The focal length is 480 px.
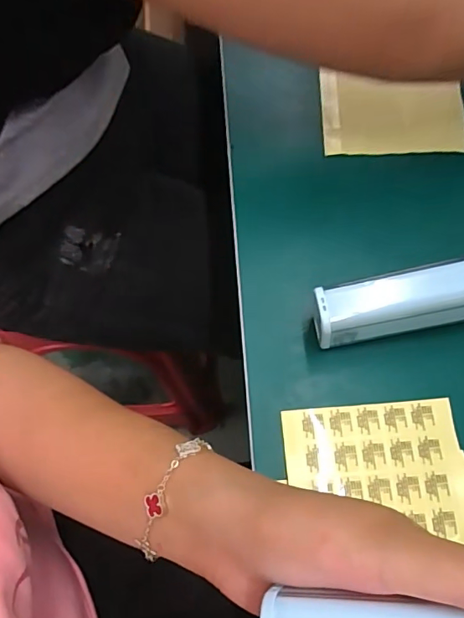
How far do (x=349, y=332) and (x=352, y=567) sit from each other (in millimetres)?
164

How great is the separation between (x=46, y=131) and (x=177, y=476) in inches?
14.82

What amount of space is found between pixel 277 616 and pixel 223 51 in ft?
1.03

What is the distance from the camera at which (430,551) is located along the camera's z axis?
134mm

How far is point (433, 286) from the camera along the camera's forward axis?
0.28 meters

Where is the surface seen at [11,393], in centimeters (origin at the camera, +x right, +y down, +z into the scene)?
(-11.6, 4.9, 25.7)

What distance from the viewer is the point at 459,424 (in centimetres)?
28.4

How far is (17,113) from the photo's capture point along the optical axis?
43.4 centimetres

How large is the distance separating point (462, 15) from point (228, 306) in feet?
1.06

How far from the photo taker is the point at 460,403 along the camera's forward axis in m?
0.29

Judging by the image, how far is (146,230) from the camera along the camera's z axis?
0.53 m

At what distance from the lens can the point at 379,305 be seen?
0.923 feet

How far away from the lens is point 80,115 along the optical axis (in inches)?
19.24

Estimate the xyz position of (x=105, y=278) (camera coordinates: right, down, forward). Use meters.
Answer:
(-0.125, -0.021, 0.508)

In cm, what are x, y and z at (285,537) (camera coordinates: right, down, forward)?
(1.8, 7.9, 15.1)

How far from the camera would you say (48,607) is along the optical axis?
0.976ft

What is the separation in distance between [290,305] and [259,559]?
7.78 inches
